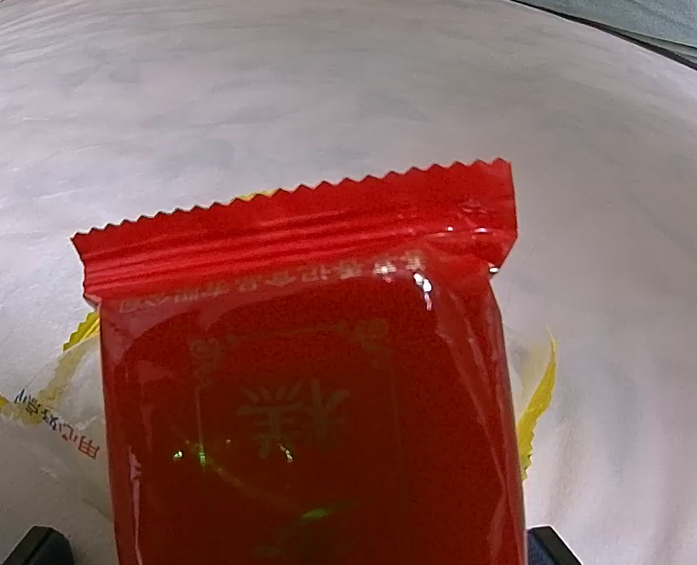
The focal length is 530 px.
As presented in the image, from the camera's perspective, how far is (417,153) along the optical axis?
203 millimetres

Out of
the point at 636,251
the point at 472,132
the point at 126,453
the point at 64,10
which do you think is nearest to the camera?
the point at 126,453

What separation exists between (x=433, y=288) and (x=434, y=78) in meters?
0.23

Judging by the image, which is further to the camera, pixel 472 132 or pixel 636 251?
pixel 472 132

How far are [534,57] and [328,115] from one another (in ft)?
0.60

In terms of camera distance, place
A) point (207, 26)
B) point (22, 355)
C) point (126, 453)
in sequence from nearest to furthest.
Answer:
1. point (126, 453)
2. point (22, 355)
3. point (207, 26)

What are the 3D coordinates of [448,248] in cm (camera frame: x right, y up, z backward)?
(1.3, 0.5, -6.8)

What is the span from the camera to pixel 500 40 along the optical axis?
1.100 feet

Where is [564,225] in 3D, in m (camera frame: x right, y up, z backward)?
(0.077, 0.023, -0.177)

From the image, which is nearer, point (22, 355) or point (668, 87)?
point (22, 355)

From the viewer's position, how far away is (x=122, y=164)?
194 millimetres

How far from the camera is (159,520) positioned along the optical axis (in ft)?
0.18

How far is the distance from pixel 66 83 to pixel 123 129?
94mm

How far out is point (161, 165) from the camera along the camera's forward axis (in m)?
0.19

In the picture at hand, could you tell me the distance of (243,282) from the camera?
2.60 inches

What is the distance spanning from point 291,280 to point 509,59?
0.30m

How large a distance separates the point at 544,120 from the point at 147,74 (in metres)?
0.21

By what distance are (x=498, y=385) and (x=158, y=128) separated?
20.1cm

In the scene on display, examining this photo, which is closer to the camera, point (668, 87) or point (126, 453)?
point (126, 453)

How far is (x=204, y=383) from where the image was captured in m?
0.06

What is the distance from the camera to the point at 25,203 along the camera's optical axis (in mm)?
177

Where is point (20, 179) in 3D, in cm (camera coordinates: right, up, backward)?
(-13.7, 5.0, -19.0)

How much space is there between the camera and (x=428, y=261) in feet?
0.22
